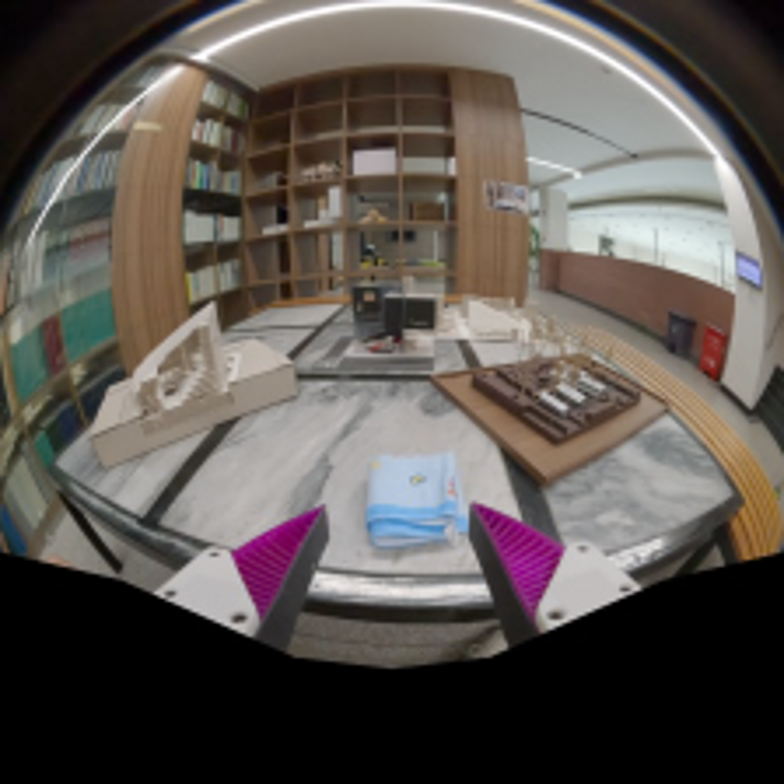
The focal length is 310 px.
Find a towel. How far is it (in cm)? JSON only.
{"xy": [418, 498], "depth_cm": 40.1}
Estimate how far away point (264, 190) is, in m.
2.536
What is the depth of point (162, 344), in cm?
54.9
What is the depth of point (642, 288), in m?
3.782
